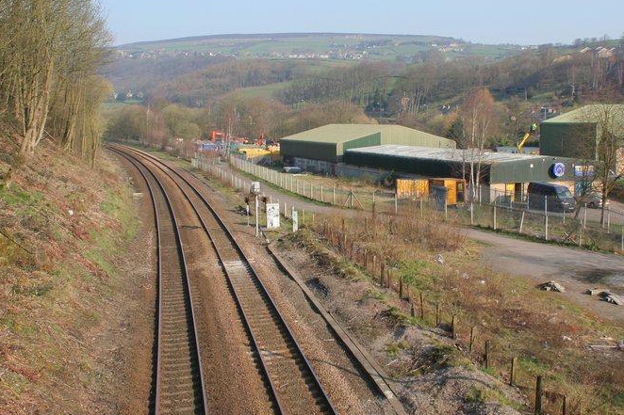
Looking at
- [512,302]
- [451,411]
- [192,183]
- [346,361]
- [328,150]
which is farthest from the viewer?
[328,150]

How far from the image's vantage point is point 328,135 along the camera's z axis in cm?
6275

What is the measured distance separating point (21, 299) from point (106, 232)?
35.6 feet

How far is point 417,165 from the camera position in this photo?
45.4m

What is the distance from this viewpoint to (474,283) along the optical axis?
2093cm

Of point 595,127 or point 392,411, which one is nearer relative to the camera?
point 392,411

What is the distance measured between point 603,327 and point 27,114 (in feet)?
87.9

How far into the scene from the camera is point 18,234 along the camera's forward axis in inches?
719

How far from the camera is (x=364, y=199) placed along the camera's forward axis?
39.1 meters

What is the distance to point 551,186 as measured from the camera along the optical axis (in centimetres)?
3851

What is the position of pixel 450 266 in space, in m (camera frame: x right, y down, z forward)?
(4.71, 2.02, 23.76)

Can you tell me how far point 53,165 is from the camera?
32.5 meters

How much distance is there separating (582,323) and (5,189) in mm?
17016

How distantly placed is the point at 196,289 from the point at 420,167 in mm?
27814

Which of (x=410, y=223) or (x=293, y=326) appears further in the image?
(x=410, y=223)

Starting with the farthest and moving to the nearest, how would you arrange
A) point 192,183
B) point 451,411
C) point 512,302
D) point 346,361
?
point 192,183 > point 512,302 > point 346,361 > point 451,411

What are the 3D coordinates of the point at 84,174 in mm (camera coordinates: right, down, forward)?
(-11280, -1642, 36107)

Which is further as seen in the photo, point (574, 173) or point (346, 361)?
point (574, 173)

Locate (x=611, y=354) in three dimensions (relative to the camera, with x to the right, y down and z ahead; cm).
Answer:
(641, 315, 1470)

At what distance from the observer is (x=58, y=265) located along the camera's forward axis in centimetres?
1854

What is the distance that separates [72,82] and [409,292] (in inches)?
996

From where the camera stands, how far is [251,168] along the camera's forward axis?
54.2 metres

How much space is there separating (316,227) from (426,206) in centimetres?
669
